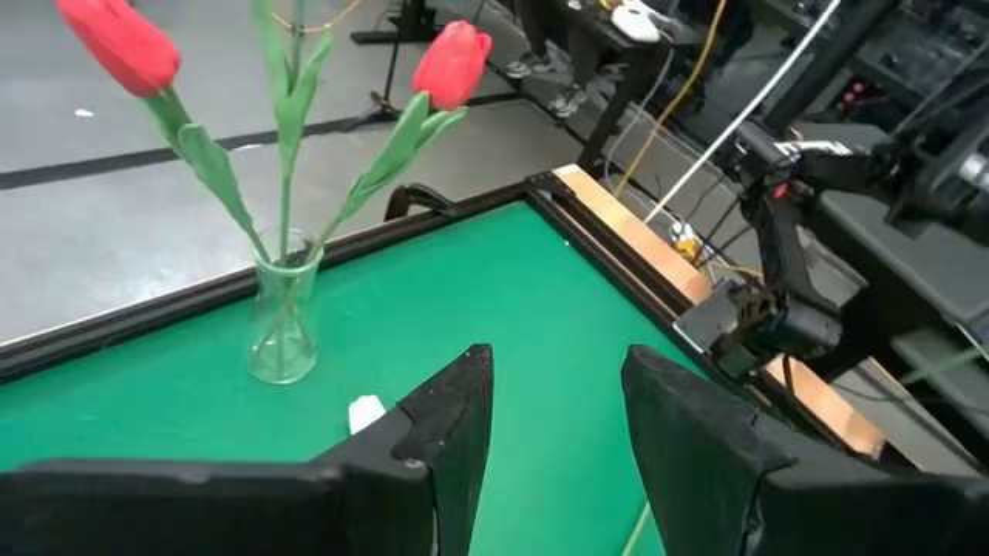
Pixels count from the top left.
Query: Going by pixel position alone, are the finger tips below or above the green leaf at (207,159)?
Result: below
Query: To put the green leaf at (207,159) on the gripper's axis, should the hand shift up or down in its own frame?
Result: up
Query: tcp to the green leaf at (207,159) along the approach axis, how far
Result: 16.0 cm
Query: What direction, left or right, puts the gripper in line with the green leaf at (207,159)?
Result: left
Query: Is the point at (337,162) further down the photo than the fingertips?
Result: no
